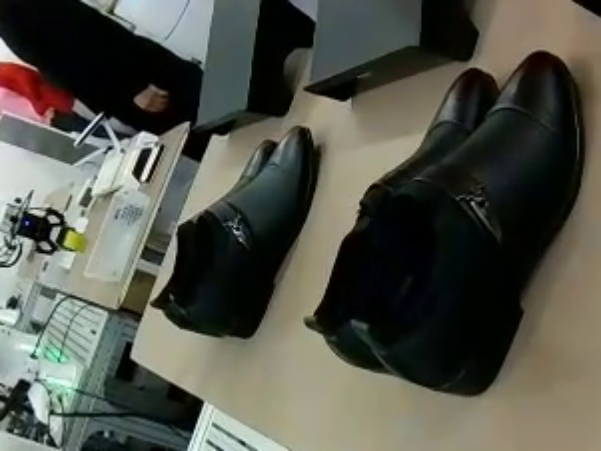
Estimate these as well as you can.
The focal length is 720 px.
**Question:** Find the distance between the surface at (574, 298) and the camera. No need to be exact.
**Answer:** Looks like 45 centimetres.

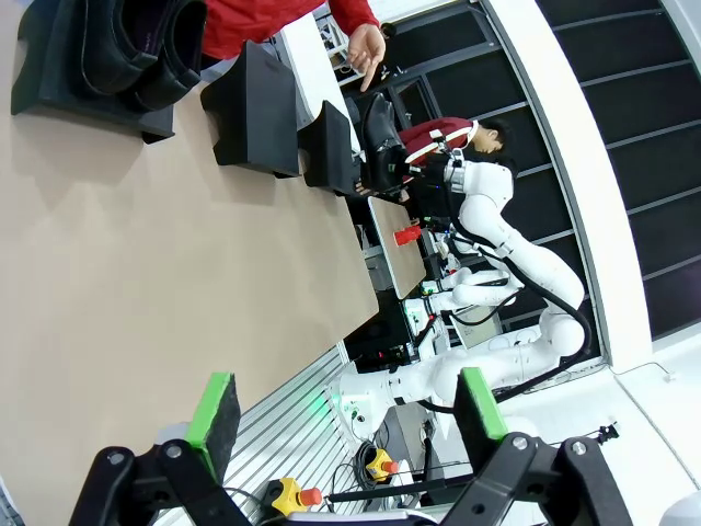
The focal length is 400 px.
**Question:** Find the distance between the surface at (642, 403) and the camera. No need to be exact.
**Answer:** Looks like 279 centimetres.

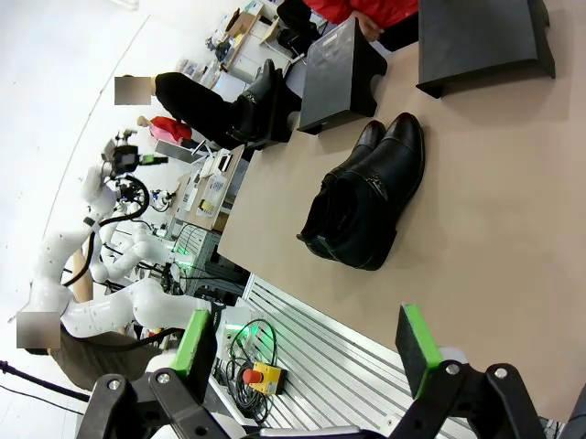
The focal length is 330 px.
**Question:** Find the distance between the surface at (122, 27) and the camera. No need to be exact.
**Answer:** Looks like 365 centimetres.

